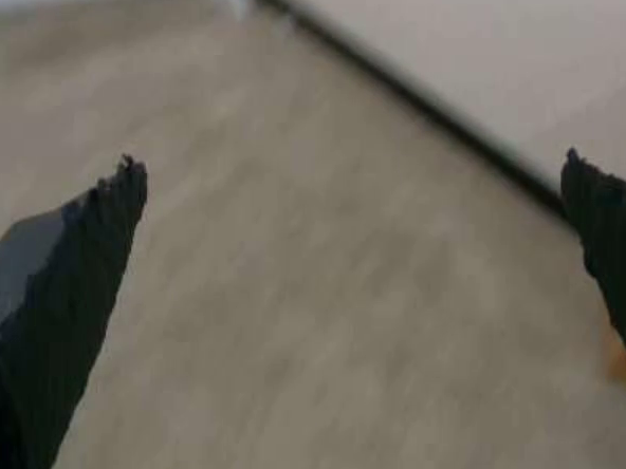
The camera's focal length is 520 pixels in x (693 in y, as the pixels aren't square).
For this image, determine the depth of point column 388, row 296. In cm, please.
78.3 cm
What depth does the camera see point column 172, row 409 at in cm?
55.7 cm
Does the gap between the lens and point column 220, row 232 exceed 30 cm? (yes/no)
Yes
Need to know how much deeper point column 463, row 102 is than point column 261, row 288. In cm, please.
45.0 cm
Need depth of point column 316, row 120 from the camera. In cm, please.
104.1 cm
What's the camera depth reading for point column 548, row 232 in cm?
106.1 cm
How far from point column 548, row 232 is point column 316, row 120 in cm?
51.1 cm
Give me the direct distance from point column 463, row 102 to point column 388, row 296. In cm, please.
53.0 cm
